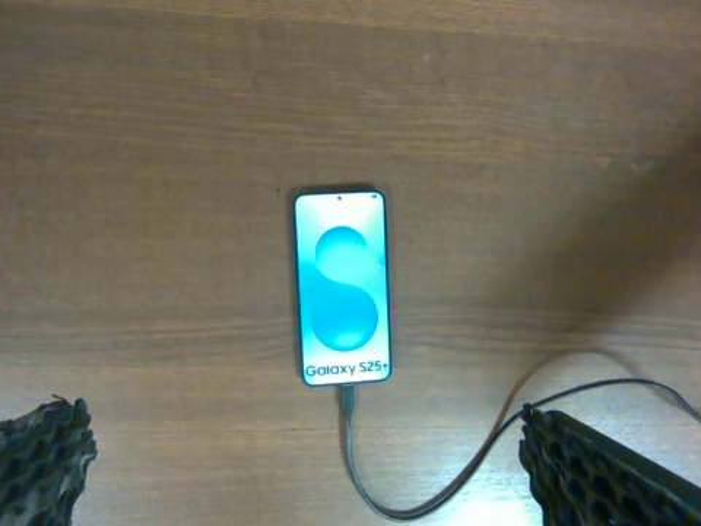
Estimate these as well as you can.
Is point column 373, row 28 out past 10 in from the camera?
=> Yes.
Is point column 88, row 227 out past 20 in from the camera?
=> No.
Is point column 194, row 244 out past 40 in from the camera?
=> No.
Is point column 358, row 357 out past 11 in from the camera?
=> Yes.
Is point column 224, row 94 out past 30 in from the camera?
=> No.
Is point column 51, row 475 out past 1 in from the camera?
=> Yes.
